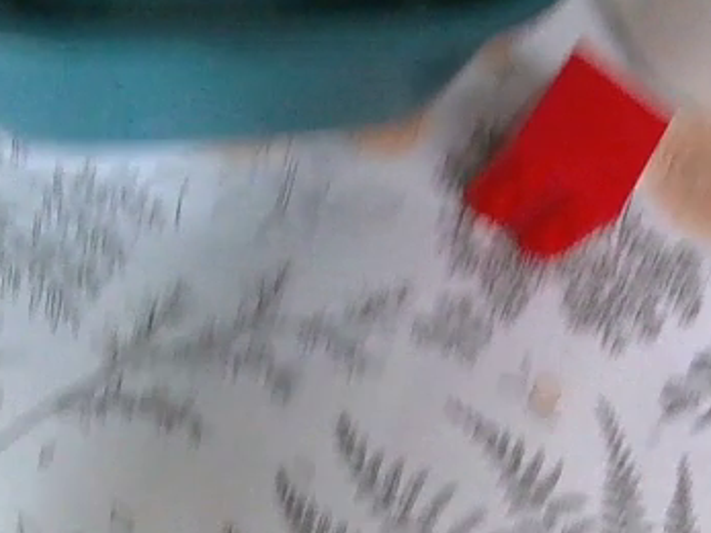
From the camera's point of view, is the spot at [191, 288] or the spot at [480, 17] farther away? Farther: the spot at [191, 288]
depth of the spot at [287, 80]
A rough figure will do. 6 inches, roughly.
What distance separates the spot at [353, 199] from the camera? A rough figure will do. The depth is 8 inches.
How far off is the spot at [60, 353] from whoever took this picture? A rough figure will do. Estimated at 7 inches.
